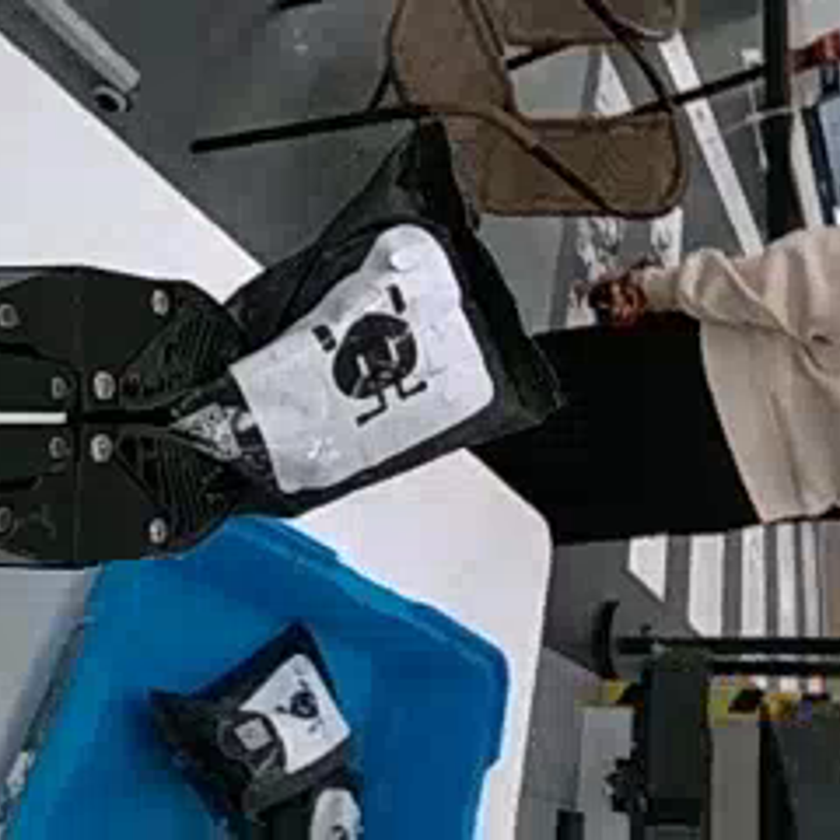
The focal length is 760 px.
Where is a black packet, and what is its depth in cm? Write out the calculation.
Pixel: (257, 733)
Edges: (185, 765), (335, 690)
Span in pixels = sqrt((335 - 185)**2 + (765 - 690)**2) = 168 px
Actual span ~ 9.1 cm
Depth = focal length * actual span / span in pixels = 760 * 9.1 / 168 = 41.2 cm
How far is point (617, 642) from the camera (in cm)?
273.2
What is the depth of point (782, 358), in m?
1.005
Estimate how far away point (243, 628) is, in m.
0.455
